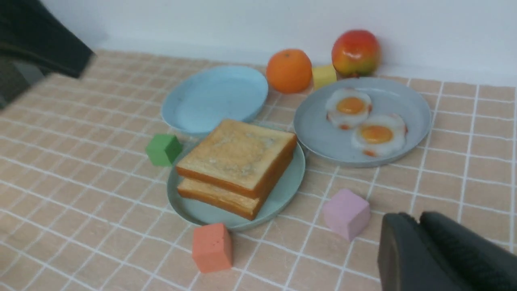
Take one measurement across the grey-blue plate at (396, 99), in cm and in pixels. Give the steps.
Actual size ≈ 18.8 cm
Opposite edges: (293, 122), (431, 122)
Size in pixels = 431 - 293 = 138 px
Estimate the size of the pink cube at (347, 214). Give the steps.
Actual size ≈ 4.9 cm
Opposite edges: (327, 201), (365, 226)
Size in pixels = √((365 - 327)² + (226 - 201)²) = 45 px
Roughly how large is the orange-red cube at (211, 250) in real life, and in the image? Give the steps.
Actual size ≈ 5.1 cm
Opposite edges: (208, 225), (215, 271)
Size in pixels = √((215 - 208)² + (271 - 225)²) = 47 px
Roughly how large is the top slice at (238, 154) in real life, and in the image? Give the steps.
Actual size ≈ 12.2 cm
Opposite edges: (199, 143), (285, 169)
Size in pixels = √((285 - 199)² + (169 - 143)²) = 90 px
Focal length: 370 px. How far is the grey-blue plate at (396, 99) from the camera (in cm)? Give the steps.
Depth = focal length · actual size / size in pixels = 370 · 18.8 / 138 = 50.4 cm
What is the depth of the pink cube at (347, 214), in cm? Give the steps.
Depth = focal length · actual size / size in pixels = 370 · 4.9 / 45 = 40.3 cm
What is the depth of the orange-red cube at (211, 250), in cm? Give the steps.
Depth = focal length · actual size / size in pixels = 370 · 5.1 / 47 = 40.1 cm
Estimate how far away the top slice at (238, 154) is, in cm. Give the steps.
Depth = focal length · actual size / size in pixels = 370 · 12.2 / 90 = 50.2 cm
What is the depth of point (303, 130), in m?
0.54
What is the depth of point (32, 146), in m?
0.68
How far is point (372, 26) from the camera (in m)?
0.60
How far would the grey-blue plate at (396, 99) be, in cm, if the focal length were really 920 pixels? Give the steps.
Depth = focal length · actual size / size in pixels = 920 · 18.8 / 138 = 125.3 cm
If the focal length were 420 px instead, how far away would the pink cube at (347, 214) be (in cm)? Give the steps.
Depth = focal length · actual size / size in pixels = 420 · 4.9 / 45 = 45.7 cm
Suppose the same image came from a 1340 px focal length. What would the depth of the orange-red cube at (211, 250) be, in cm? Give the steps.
Depth = focal length · actual size / size in pixels = 1340 · 5.1 / 47 = 145.4 cm
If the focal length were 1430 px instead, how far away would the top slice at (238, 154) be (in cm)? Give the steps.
Depth = focal length · actual size / size in pixels = 1430 · 12.2 / 90 = 193.8 cm
